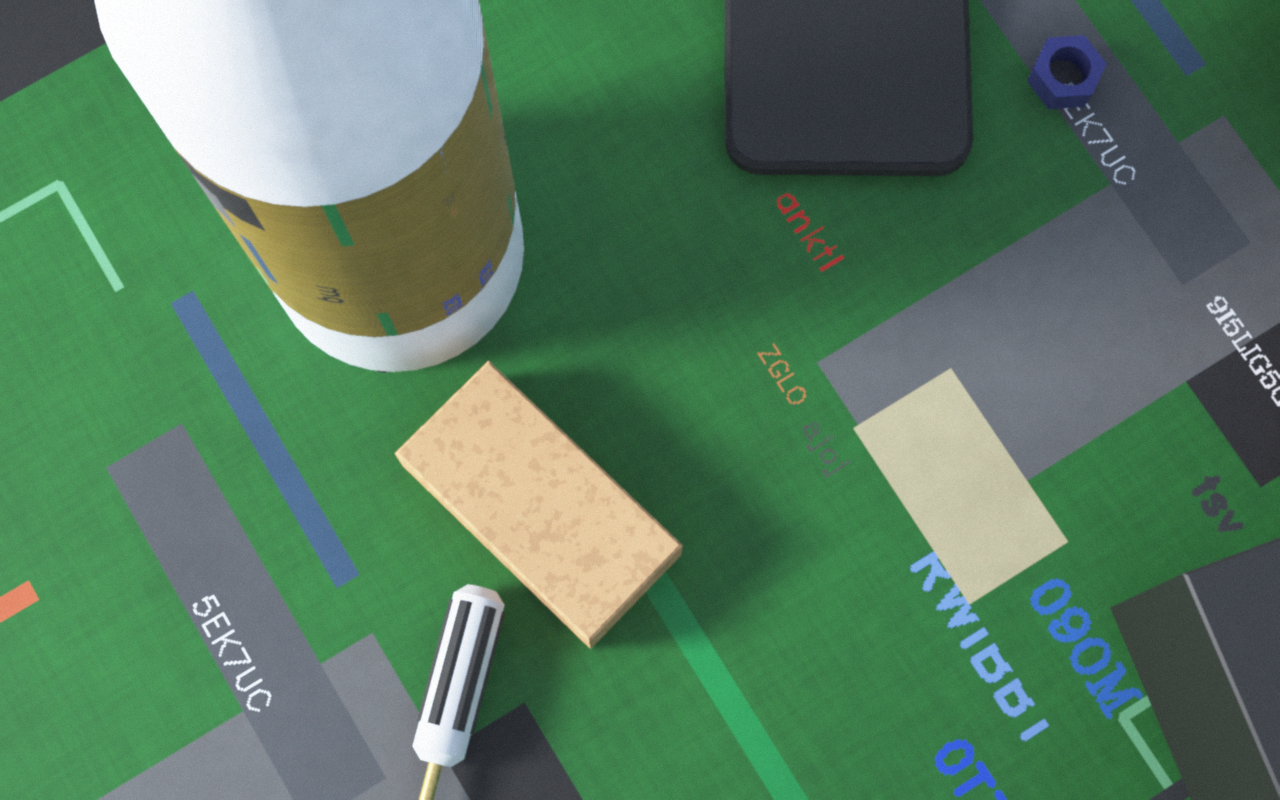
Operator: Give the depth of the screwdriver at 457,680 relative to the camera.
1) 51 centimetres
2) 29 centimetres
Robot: 1
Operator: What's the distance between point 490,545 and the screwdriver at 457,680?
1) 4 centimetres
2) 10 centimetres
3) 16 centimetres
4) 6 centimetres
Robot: 1
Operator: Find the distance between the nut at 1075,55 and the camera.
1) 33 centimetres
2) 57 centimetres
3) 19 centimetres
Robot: 2
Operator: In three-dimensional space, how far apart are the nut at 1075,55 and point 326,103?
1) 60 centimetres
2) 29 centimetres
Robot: 2
